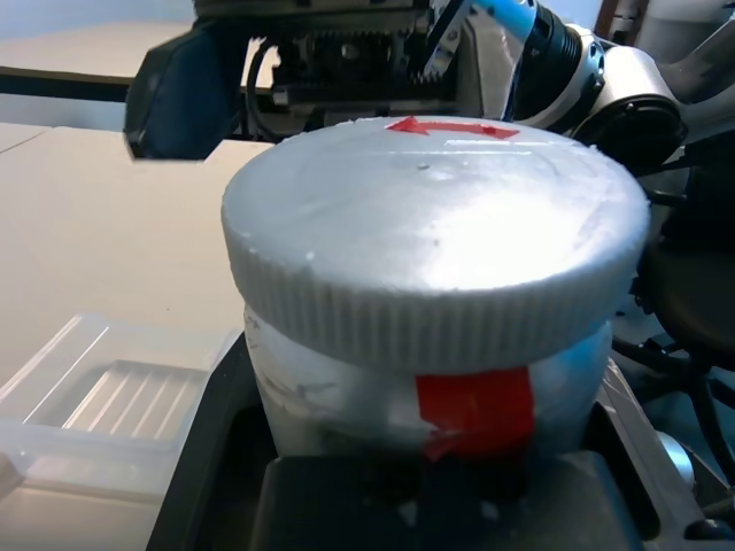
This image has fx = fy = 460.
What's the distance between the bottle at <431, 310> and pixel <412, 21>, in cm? It comes to 14.4cm.
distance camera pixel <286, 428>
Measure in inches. Depth: 2.7in.
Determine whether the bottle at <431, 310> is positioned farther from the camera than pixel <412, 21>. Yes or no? No
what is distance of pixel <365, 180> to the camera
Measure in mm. About 67mm.
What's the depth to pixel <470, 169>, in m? Its depth is about 0.070m.
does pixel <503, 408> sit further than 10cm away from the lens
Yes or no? No
